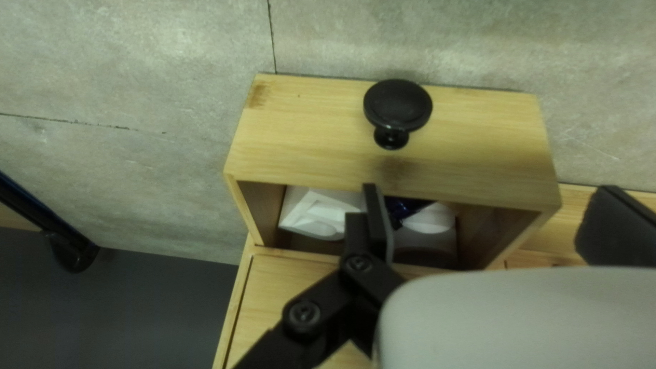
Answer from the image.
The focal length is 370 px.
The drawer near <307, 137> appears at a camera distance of 184 mm.
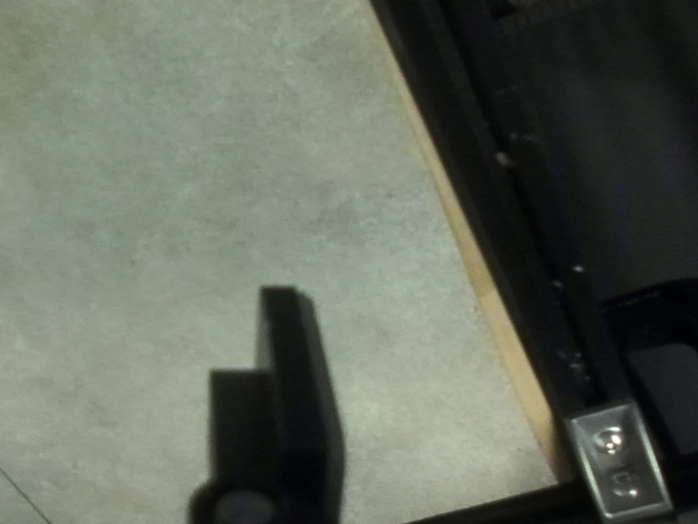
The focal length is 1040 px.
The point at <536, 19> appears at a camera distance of 1104 mm.
